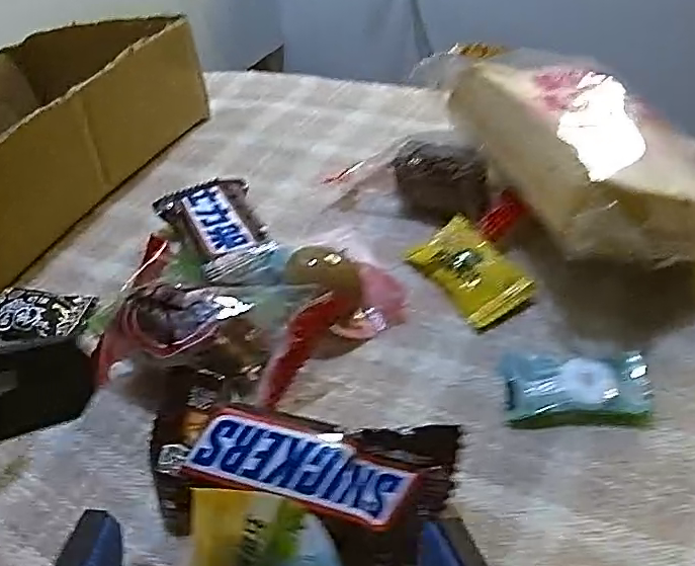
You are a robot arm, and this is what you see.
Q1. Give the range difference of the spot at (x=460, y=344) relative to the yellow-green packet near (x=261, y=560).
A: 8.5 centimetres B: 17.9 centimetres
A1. A

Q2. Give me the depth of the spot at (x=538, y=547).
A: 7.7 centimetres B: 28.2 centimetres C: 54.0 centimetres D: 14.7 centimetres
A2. D

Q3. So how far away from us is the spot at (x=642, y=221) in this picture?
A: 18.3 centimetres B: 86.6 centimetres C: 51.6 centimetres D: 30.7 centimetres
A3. A

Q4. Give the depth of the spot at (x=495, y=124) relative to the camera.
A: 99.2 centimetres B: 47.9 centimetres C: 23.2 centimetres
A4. C

